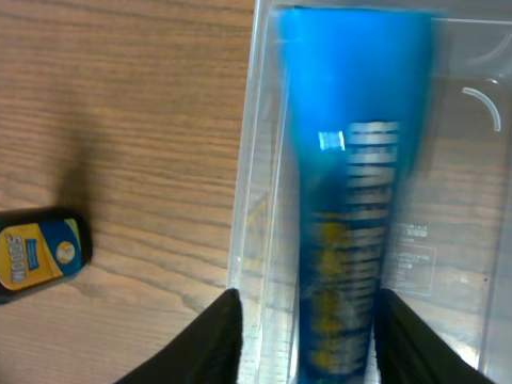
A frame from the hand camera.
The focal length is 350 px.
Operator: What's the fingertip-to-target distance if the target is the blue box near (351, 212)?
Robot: 3cm in a straight line.
